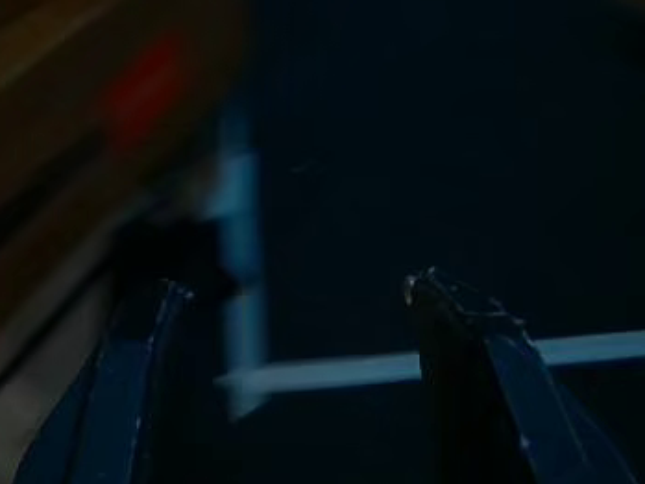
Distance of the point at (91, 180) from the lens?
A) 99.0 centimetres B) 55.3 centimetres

B)

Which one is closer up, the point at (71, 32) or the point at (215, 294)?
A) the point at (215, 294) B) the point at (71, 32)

B)

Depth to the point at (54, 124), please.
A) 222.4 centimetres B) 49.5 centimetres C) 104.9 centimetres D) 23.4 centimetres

B)

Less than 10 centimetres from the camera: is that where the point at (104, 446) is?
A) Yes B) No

A)

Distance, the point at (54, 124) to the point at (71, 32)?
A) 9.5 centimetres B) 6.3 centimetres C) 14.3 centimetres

B)

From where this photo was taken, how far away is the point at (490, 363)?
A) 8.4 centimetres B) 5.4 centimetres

A)

